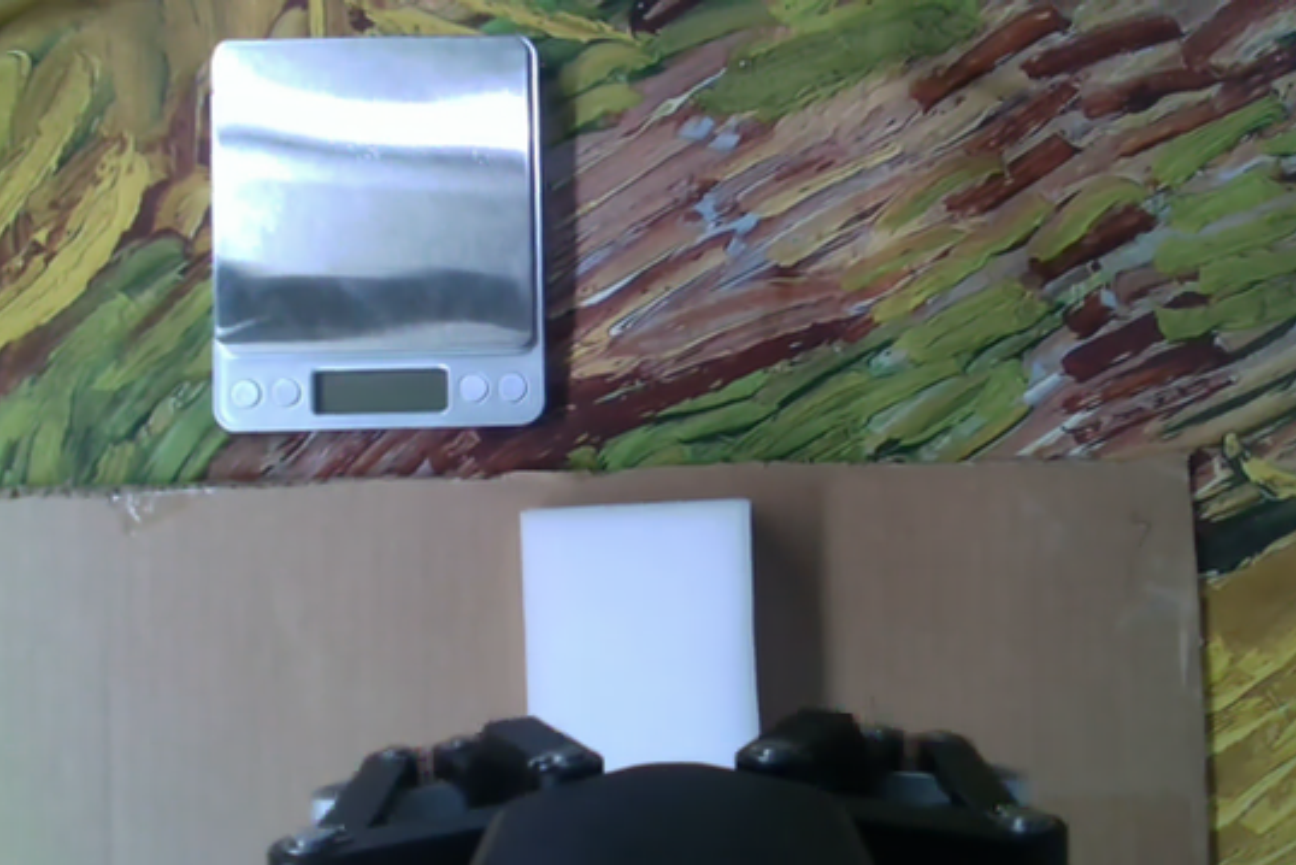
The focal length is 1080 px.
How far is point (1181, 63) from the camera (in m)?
0.364
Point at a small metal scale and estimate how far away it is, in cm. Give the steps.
Location: (374, 131)
Endpoints: (213, 234), (540, 234)
Span in pixels = 540 − 213 = 327 px
Actual span ≈ 10.4 cm
Distance from the camera = focal length × actual span / span in pixels = 1080 × 10.4 / 327 = 34.3 cm
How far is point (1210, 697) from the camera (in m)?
0.359
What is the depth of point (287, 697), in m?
0.349
